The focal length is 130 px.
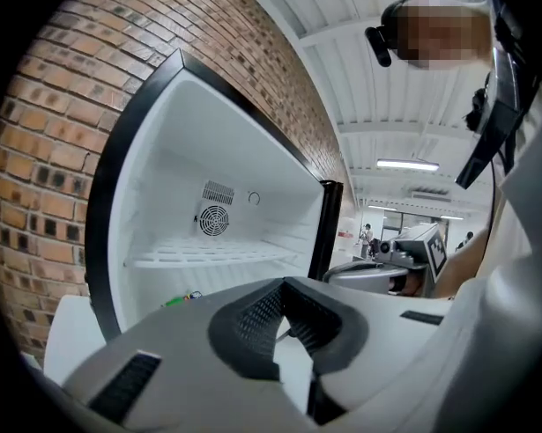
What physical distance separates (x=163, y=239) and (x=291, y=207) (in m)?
0.347

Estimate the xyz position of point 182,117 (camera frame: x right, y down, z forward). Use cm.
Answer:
(-11.7, -12.6, 13.0)

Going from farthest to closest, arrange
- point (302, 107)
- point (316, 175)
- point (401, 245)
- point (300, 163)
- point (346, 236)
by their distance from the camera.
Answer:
point (346, 236), point (302, 107), point (316, 175), point (300, 163), point (401, 245)

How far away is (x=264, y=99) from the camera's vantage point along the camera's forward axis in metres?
0.557

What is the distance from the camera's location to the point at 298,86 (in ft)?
2.445

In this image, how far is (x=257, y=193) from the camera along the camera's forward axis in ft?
1.465

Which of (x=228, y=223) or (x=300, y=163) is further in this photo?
(x=228, y=223)

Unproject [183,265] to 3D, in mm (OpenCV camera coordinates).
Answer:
(-112, 63, 152)

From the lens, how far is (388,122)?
1.203 metres

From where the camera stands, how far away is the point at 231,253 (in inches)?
9.66

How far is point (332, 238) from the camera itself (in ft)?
1.120

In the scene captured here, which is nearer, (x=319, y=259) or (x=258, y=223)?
(x=319, y=259)

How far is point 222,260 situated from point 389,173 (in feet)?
11.819

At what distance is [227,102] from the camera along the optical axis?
0.118m

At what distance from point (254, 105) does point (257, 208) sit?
338 mm

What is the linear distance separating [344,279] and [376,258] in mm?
100

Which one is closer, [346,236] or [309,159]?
[309,159]

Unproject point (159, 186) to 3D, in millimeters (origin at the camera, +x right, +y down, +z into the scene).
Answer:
(-234, -60, 232)

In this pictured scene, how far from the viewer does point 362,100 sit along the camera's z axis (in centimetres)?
107.5

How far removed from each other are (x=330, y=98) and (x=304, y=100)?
800 mm

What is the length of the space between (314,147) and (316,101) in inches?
20.45

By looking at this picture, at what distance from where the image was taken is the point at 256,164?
0.868ft

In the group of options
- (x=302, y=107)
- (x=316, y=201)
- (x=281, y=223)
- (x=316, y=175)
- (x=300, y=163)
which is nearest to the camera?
(x=300, y=163)
